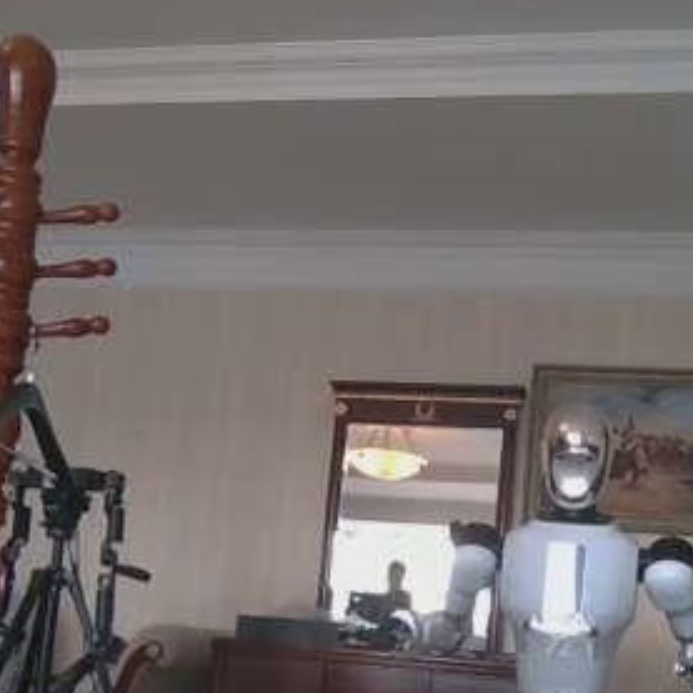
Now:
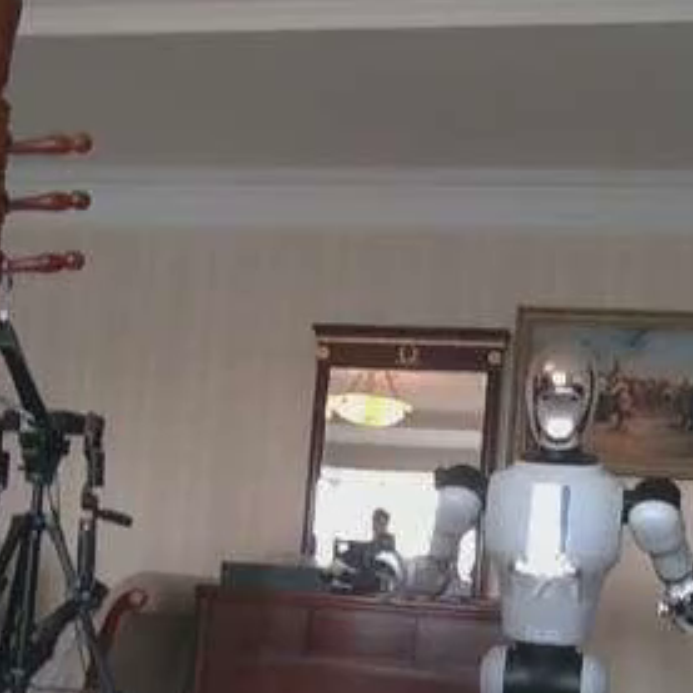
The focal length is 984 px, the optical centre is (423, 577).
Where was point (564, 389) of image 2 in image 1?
[579, 449]
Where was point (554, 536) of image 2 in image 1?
[569, 595]
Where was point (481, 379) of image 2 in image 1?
[497, 434]
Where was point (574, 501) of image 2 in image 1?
[589, 560]
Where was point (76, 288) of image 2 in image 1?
[100, 349]
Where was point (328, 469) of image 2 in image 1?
[345, 521]
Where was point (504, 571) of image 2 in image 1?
[519, 629]
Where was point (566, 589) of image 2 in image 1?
[581, 647]
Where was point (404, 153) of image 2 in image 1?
[421, 216]
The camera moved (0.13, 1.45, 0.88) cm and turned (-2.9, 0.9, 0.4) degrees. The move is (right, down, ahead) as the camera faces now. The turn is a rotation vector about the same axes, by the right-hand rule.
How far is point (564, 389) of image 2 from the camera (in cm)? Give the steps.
Match in image 1: (579, 449)
Lens distortion: small
With the camera's turn undone = (579, 449) rotated by (2.9, -0.9, -0.4) degrees = (563, 397)
Shift in y = 397 − 389 = 8 px, too small to triangulate
Depth ≈ 195.1 cm
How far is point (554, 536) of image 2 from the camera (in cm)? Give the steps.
Match in image 1: (569, 595)
Lens distortion: small
With the camera's turn undone = (569, 595) rotated by (2.9, -0.9, -0.4) degrees = (553, 544)
Shift in y = 544 − 536 = 8 px, too small to triangulate
Depth ≈ 198.4 cm
